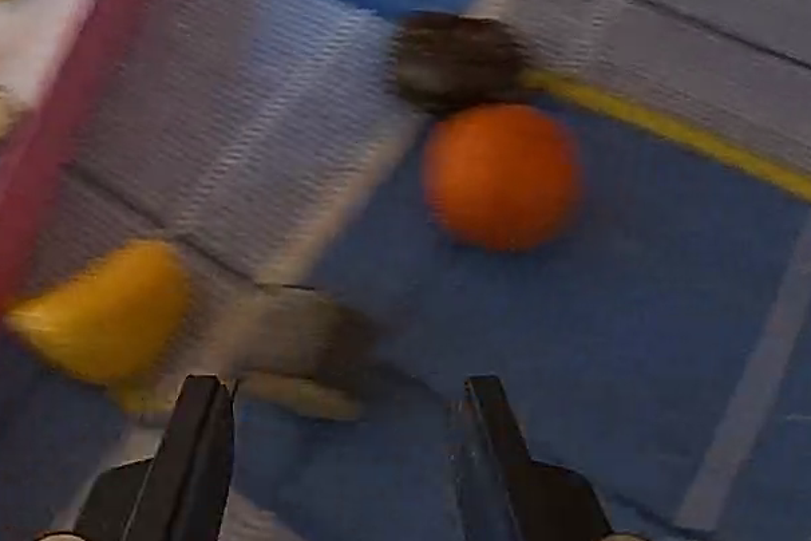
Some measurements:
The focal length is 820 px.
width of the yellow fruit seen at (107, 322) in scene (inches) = 2
